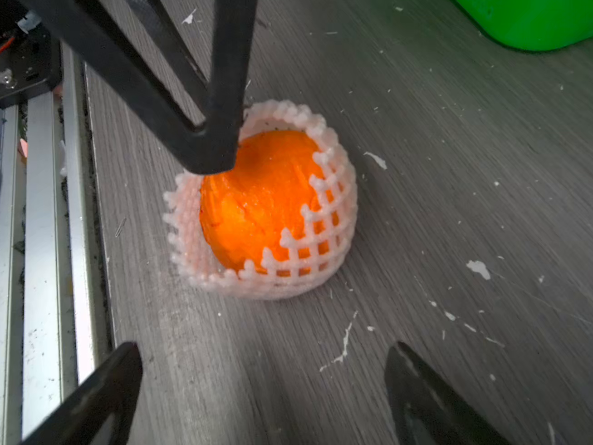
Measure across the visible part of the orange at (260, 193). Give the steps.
Physical span ≈ 4.9 cm
Edge pixels: (253, 260), (268, 132)
Span in pixels = √((268 - 253)² + (260 - 132)²) = 129 px
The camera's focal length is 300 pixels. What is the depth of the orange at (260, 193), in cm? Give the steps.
Depth = focal length · physical span / span in pixels = 300 · 4.9 / 129 = 11.4 cm
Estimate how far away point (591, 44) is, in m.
0.20
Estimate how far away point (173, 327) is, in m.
0.17
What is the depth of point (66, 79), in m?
0.27
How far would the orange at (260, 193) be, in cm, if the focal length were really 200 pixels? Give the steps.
Depth = focal length · physical span / span in pixels = 200 · 4.9 / 129 = 7.6 cm
